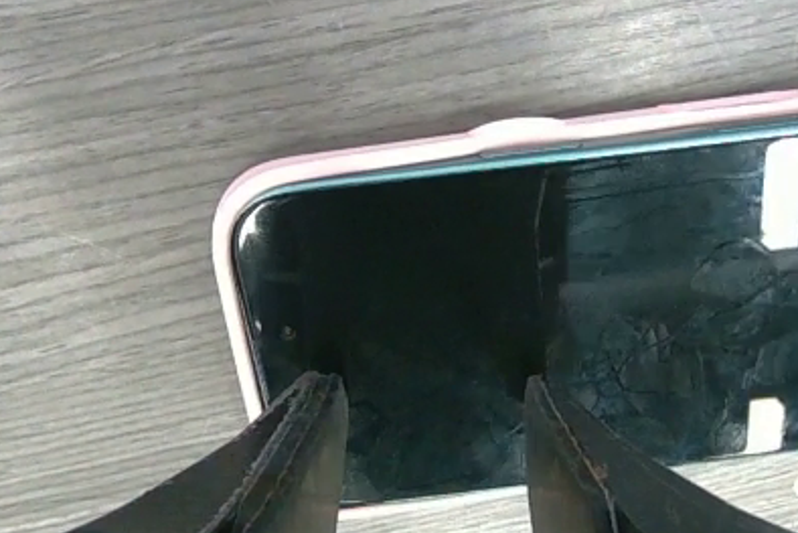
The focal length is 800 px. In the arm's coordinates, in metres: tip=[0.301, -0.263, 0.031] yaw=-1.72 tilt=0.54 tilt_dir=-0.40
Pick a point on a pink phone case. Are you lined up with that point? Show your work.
Pink phone case: at (517, 134)
Going straight down, the gripper lands at: (428, 384)
Gap right in the image ≈ 0.015 m
Gap up in the image ≈ 0.047 m
Image right, in the arm's axes = (cos(yaw), sin(yaw)) = (cos(-1.72), sin(-1.72)) = (-0.149, -0.989)
Image up, in the arm's axes = (-sin(yaw), cos(yaw)) = (0.989, -0.149)
Move = gap right × image right + gap up × image up = 0.015 × (-0.149, -0.989) + 0.047 × (0.989, -0.149) = (0.044, -0.022) m
Target = tip + move = (0.301, -0.263) + (0.044, -0.022) = (0.345, -0.285) m
Length of the move = √(0.044² + (-0.022)²) = 0.049 m
Lined up (within 0.02 m)? 0.049 ≥ 0.02, so no
